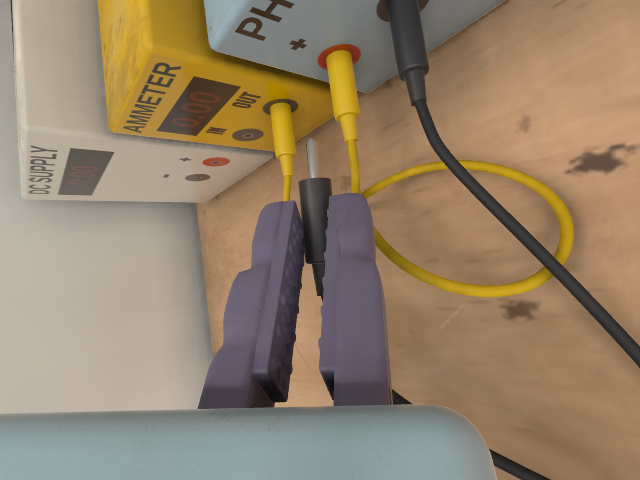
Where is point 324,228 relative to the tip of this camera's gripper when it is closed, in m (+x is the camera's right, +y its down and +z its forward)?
(-0.002, 0.004, -0.003)

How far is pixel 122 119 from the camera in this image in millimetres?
183

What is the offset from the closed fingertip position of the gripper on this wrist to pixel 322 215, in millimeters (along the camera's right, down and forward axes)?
(-3, 0, -3)

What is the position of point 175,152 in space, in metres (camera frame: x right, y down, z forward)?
(-0.088, -0.053, 0.232)

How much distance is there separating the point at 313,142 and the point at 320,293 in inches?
1.86

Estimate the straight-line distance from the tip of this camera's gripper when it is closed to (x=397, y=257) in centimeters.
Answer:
2.6

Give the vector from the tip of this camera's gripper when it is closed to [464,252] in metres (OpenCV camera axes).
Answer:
(0.056, 0.013, 0.038)

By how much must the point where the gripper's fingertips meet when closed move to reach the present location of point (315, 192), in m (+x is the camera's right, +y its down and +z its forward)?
(-0.005, -0.007, -0.003)

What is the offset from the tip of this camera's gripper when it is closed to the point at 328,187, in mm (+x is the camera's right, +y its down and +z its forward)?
(-1, -8, -1)

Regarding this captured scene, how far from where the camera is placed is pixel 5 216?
301 millimetres

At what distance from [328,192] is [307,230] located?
0.013 m

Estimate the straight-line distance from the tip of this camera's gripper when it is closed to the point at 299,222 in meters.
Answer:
0.011

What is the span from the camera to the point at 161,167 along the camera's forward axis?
0.253 m

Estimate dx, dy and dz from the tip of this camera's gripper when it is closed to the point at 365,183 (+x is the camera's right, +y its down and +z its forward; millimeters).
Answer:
(20, -22, 80)

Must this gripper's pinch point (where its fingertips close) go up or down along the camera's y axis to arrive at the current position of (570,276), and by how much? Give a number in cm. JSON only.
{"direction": "down", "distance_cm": 1.8}

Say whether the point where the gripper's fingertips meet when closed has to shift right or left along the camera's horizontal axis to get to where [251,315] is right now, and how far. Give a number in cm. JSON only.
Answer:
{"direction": "left", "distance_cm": 1.9}

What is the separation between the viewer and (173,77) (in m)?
0.155

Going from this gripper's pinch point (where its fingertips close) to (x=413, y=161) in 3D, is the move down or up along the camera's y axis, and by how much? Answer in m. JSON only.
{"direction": "up", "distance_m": 0.028}

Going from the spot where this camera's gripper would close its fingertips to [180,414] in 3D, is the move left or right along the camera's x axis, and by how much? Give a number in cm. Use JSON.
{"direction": "left", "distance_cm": 2.6}
